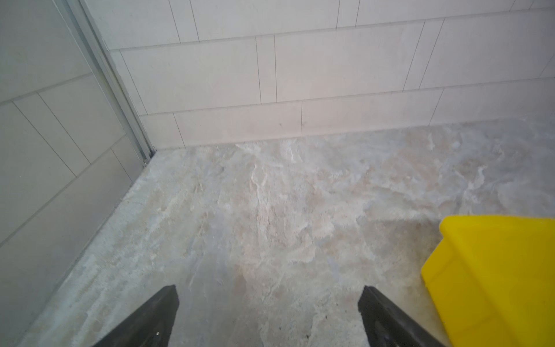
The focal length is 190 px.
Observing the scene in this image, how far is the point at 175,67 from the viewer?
39.3 centimetres

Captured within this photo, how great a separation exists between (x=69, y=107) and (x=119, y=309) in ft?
1.029

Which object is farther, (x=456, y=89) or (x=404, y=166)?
(x=456, y=89)

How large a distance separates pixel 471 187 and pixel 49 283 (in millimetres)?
614

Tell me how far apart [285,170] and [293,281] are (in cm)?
19.5

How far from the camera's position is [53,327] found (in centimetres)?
19.8

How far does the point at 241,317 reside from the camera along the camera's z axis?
7.59 inches

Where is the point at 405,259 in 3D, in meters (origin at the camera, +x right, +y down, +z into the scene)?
(0.155, 0.085, 0.222)

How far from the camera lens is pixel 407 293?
0.197 meters

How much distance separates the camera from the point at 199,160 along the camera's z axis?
42.3 centimetres

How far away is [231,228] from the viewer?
0.275m

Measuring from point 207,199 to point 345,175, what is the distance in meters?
0.239

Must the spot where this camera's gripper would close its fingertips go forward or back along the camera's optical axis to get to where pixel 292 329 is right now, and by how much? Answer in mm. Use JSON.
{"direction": "forward", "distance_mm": 89}

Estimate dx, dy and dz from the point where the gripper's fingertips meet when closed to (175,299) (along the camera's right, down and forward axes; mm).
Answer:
(-43, 0, -6)

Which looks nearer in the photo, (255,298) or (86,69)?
(255,298)

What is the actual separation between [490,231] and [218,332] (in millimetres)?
255

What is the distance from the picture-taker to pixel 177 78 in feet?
1.326

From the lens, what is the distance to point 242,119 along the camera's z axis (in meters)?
0.453

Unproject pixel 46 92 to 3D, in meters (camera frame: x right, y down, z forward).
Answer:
(-0.332, -0.122, 0.287)

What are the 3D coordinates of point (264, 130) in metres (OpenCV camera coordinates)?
(-0.016, -0.110, 0.469)

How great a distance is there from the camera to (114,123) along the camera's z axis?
0.396 metres

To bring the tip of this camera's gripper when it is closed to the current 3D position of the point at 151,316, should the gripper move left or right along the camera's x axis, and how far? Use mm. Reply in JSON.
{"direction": "left", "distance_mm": 43}

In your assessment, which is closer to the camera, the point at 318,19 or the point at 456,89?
the point at 318,19

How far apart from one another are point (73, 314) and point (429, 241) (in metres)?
0.411

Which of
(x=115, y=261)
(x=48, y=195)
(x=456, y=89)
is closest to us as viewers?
(x=115, y=261)

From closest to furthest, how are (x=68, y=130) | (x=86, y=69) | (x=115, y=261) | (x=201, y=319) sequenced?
(x=201, y=319) < (x=115, y=261) < (x=68, y=130) < (x=86, y=69)

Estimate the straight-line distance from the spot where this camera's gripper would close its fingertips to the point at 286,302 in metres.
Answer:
0.126
